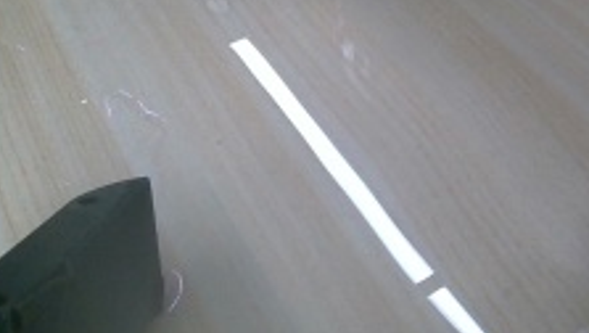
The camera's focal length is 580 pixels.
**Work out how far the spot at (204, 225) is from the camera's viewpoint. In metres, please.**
0.110 m

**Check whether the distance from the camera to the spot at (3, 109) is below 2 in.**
No

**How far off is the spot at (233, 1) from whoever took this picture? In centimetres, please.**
13.7 cm

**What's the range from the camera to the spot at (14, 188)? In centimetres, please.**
11.8 cm

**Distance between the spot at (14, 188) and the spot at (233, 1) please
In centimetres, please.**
6.2 cm

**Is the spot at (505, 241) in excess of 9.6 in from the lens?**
No

